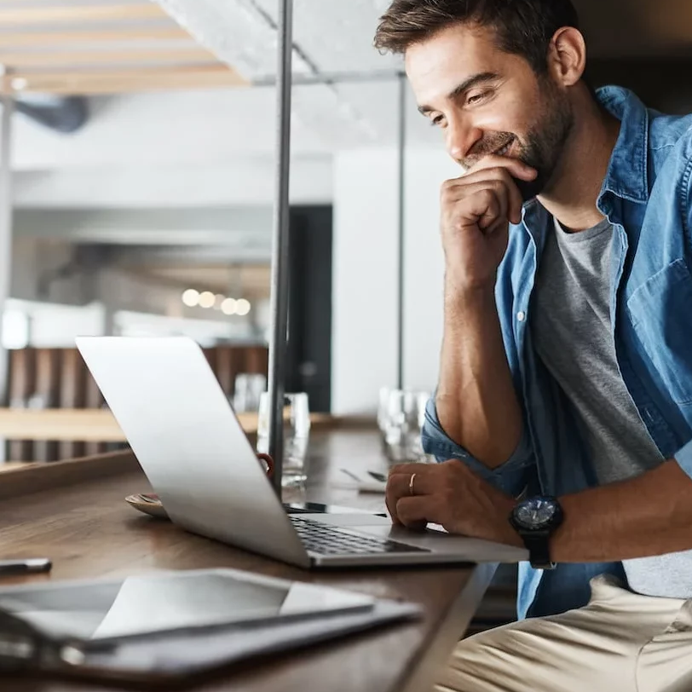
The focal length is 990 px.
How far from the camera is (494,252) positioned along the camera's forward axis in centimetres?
158

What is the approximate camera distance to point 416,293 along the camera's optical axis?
188 inches

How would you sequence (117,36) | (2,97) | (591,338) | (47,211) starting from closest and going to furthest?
(591,338) → (117,36) → (2,97) → (47,211)

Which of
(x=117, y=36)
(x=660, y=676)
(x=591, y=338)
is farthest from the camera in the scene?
(x=117, y=36)

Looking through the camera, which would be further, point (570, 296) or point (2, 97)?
point (2, 97)

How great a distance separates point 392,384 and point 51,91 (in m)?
2.25

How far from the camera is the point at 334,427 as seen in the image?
4.01 meters

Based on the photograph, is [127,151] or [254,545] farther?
[127,151]

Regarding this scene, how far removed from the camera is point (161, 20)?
4080 mm

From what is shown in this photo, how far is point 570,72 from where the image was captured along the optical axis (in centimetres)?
160

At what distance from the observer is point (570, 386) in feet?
5.09

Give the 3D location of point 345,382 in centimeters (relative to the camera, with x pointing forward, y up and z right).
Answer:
(487, -18, 0)

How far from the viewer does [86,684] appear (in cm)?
59

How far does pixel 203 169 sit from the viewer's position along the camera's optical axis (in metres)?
6.16

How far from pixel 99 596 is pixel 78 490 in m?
0.86

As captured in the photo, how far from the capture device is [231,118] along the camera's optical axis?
5444 mm

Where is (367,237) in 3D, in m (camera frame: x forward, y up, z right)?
(4.86, 0.54, 0.11)

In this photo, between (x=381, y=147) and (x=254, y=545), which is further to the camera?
(x=381, y=147)

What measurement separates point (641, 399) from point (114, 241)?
5.56m

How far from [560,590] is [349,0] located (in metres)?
1.68

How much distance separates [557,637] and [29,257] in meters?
6.06

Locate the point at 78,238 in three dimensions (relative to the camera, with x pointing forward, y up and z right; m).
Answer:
(6.64, 0.72, -1.79)

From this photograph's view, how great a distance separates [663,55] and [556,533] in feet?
8.66
